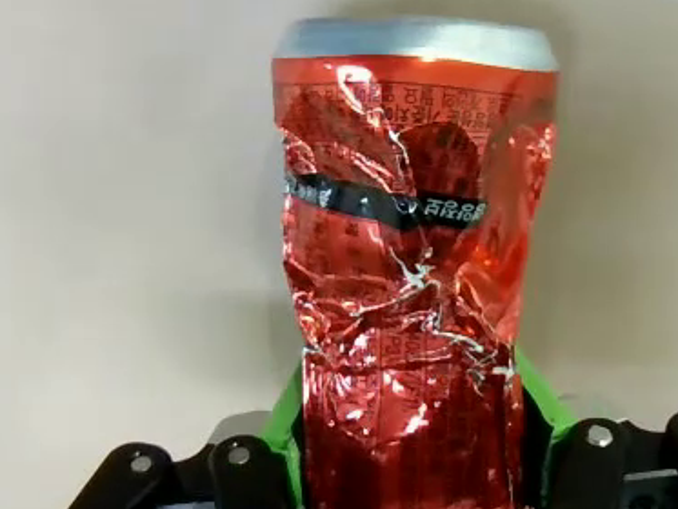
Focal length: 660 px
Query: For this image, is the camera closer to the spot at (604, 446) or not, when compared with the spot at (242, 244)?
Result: yes
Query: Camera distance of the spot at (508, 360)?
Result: 12.0 centimetres
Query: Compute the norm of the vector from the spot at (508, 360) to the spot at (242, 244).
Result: 7.2 centimetres
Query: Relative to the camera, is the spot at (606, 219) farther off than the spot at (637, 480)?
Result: yes
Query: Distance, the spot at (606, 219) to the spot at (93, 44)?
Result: 12.9 centimetres
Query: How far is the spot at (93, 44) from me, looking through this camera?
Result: 14.7 centimetres
